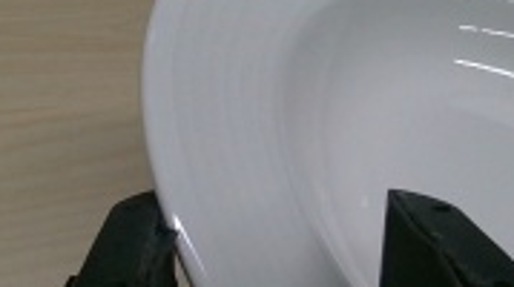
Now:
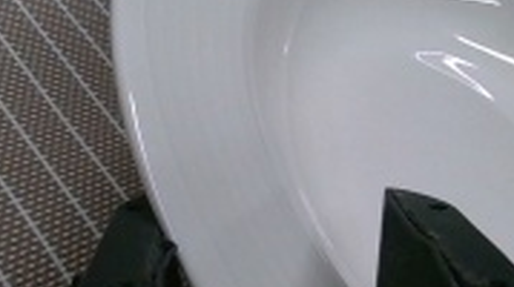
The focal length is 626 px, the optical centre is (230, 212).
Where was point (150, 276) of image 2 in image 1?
on the gripper
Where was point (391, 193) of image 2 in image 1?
on the gripper
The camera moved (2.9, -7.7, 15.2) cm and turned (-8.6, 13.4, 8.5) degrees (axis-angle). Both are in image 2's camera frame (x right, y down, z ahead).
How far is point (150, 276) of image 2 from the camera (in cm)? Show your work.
Same point in image 1: it moves with the camera, so can't triangulate
Depth ≈ 7.9 cm
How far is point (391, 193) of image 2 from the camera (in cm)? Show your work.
Same point in image 1: it moves with the camera, so can't triangulate
Depth ≈ 9.8 cm
